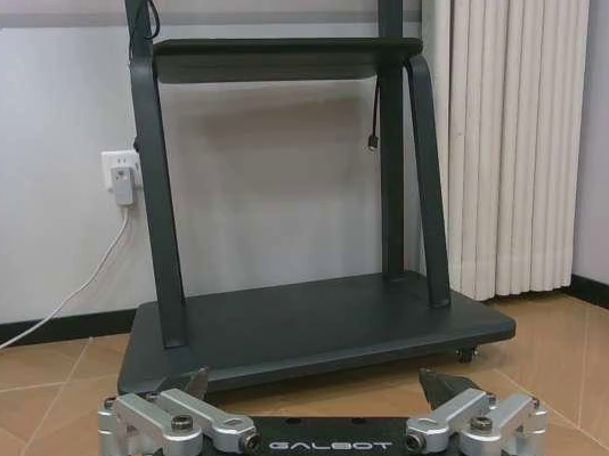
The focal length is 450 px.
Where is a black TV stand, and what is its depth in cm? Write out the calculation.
Pixel: (279, 332)
Edges: (316, 39), (316, 372)
Span in the image = 372 - 39 = 333 px
Physical span ≈ 55.5 cm
Depth = focal length * physical span / span in the image = 450 * 55.5 / 333 = 75.0 cm
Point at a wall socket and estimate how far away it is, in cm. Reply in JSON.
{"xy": [112, 159], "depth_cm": 99.9}
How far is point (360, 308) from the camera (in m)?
0.92
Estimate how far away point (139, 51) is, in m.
0.84
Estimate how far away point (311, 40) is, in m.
0.74
